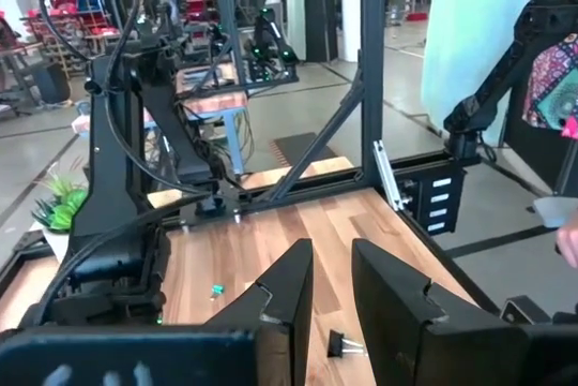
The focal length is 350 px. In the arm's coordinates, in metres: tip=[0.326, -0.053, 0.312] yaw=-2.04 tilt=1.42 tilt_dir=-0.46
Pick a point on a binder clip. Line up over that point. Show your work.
Binder clip: at (338, 345)
Going straight down, the gripper lands: below the image
Gap right in the image ≈ 0.001 m
Gap up in the image ≈ 0.215 m
Image right, in the arm's axes = (cos(yaw), sin(yaw)) = (cos(-2.04), sin(-2.04)) = (-0.452, -0.892)
Image up, in the arm's axes = (-sin(yaw), cos(yaw)) = (0.892, -0.452)
Move = gap right × image right + gap up × image up = 0.001 × (-0.452, -0.892) + 0.215 × (0.892, -0.452) = (0.191, -0.098) m
New position = tip + move = (0.326, -0.053) + (0.191, -0.098) = (0.517, -0.151) m
Length of the move = √(0.191² + (-0.098)²) = 0.215 m
Lined up before the move (within 0.02 m)? 0.215 ≥ 0.02, so no
